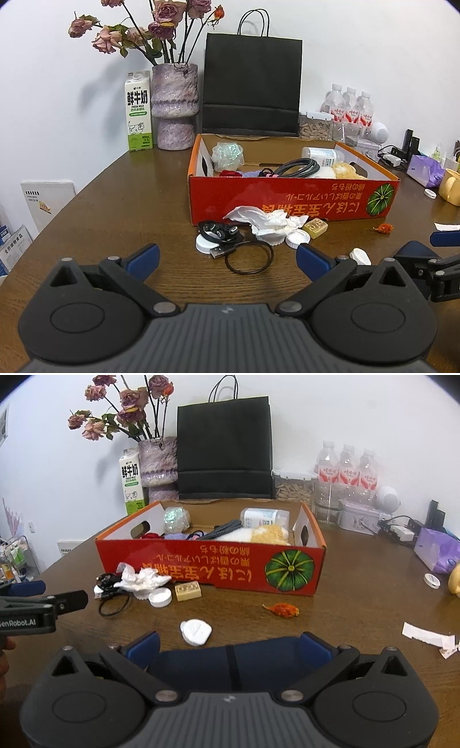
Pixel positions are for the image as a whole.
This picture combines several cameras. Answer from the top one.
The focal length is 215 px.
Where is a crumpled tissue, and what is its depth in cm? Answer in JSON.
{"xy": [268, 221], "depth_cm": 22.9}
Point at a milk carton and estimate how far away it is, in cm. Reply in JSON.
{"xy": [138, 112], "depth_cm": 54.2}
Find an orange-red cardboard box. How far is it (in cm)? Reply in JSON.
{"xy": [287, 198], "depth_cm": 26.2}
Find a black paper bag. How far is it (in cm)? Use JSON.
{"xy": [251, 89], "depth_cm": 51.2}
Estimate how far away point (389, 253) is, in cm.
22.3
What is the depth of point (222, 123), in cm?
54.8
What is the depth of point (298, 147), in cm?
47.0
